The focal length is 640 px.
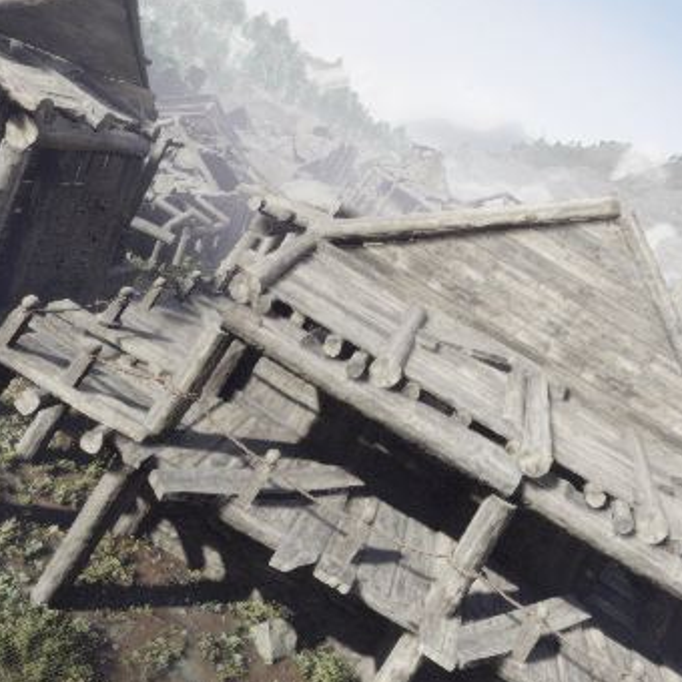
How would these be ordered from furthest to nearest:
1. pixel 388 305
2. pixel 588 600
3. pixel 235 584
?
pixel 235 584
pixel 588 600
pixel 388 305

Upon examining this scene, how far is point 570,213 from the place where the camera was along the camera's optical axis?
9984 mm

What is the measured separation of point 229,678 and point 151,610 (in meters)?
1.56

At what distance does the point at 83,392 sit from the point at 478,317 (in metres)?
6.11

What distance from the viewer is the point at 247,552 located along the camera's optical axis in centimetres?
1164

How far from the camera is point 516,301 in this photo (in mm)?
10561

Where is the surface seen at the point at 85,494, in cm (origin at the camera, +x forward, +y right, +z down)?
(1226, -442, 263)

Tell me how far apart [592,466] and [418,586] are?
2.97 meters

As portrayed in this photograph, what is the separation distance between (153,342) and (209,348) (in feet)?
11.2

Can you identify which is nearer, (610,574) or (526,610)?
(526,610)

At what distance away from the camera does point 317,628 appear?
459 inches

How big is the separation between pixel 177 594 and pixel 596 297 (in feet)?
27.4

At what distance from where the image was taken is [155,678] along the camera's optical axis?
9795 mm

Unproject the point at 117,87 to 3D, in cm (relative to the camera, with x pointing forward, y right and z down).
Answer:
(1724, -586, -682)

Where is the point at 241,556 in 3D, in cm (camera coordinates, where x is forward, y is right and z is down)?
(1168, -161, 362)

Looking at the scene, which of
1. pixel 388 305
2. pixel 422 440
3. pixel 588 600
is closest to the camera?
pixel 422 440

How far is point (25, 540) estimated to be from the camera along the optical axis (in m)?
10.7

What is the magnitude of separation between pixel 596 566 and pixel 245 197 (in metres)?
39.0

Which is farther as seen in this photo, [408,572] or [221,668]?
[221,668]

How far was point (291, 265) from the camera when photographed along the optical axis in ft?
32.1

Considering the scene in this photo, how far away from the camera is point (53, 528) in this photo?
1115 cm

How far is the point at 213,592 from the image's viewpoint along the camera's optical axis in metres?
11.5

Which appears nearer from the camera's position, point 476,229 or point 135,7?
point 476,229
